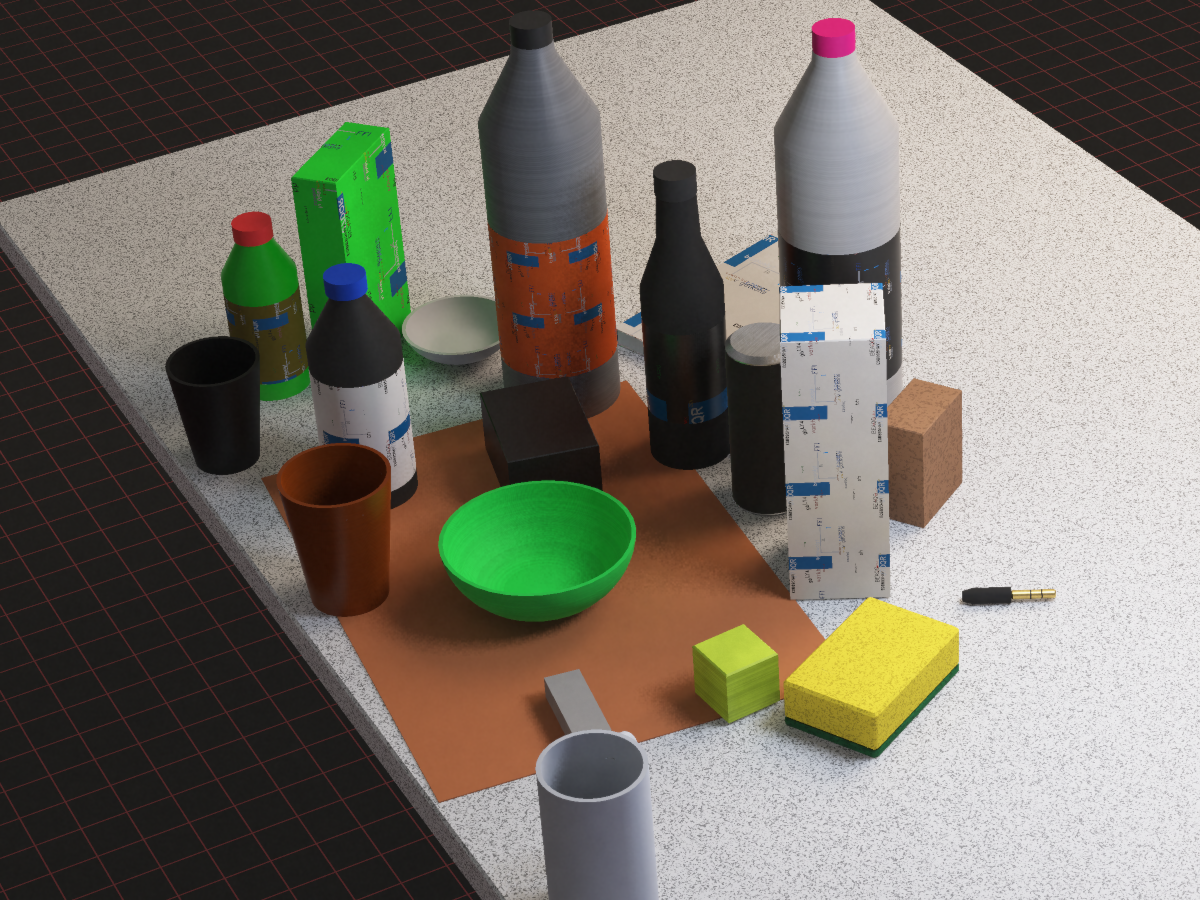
camera range to the bowl at (538,548): 7 ft
measured depth of the bottle at (683,330): 7 ft
depth at the point at (265,220): 8 ft
extra depth of the point at (238,172) over the point at (871,446): 2 ft
distance from camera to the block at (574,703): 7 ft
distance camera to the point at (707,332): 7 ft
the point at (872,0) camera distance: 15 ft
the point at (570,802) distance to camera: 6 ft
